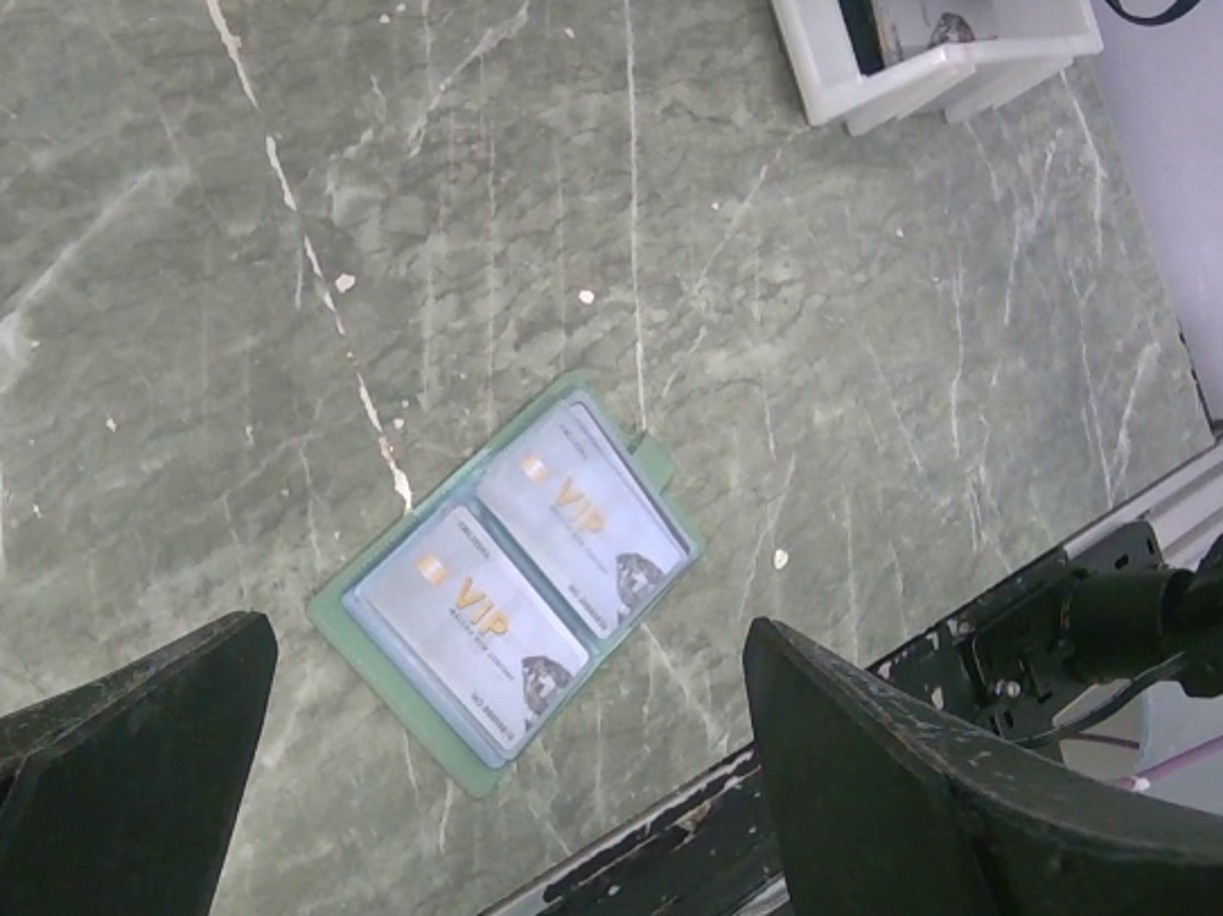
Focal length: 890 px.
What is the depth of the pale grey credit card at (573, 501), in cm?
38.9
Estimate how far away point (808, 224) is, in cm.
47.5
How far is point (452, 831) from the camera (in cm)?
34.9
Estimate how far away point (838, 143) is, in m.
0.494
